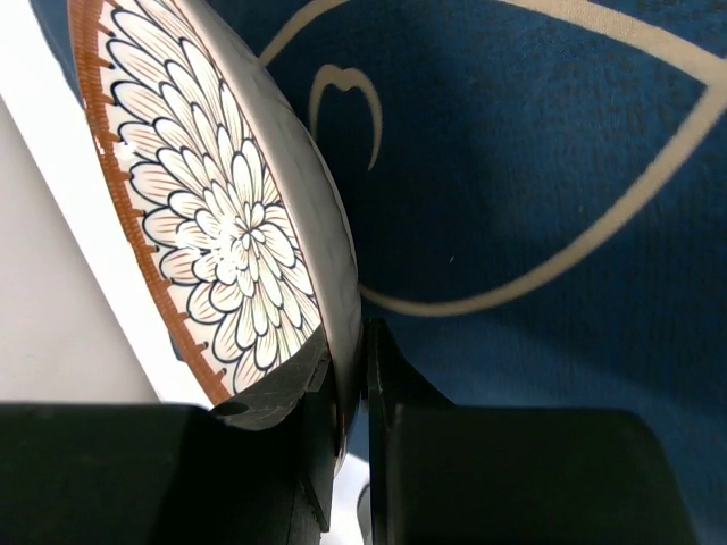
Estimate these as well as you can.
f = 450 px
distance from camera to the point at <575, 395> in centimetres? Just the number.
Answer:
12.7
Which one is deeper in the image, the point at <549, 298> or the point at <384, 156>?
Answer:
point at <384, 156>
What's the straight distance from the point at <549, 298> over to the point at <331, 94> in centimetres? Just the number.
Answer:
9.3
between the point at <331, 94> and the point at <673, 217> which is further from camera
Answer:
point at <331, 94>
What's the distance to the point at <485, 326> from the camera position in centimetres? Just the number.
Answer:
14.0
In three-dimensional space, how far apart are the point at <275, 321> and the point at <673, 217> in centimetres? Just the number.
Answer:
16.5
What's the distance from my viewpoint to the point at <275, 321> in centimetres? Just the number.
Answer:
21.0
